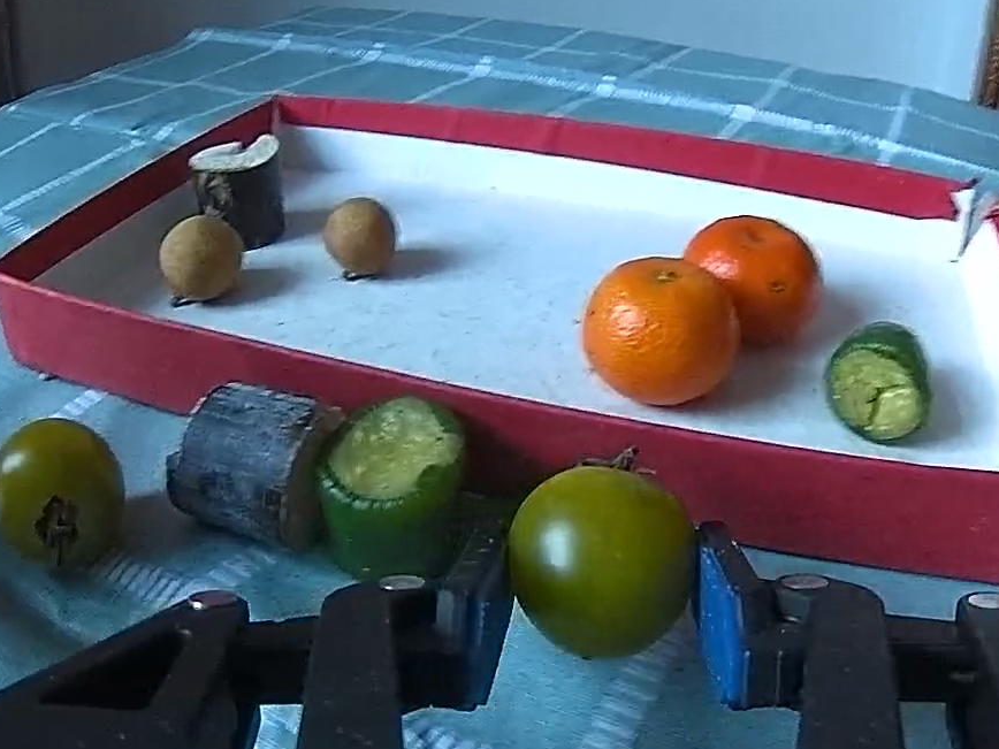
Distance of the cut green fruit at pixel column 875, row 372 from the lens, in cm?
Estimated at 22.5cm.
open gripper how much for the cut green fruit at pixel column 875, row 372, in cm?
Just about 2.9cm.
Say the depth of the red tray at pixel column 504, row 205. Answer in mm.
It's roughly 349mm from the lens.
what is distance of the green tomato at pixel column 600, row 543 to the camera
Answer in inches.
Around 4.8in.
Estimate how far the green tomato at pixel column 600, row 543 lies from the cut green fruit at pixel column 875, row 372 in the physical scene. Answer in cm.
Straight line: 12.9cm.
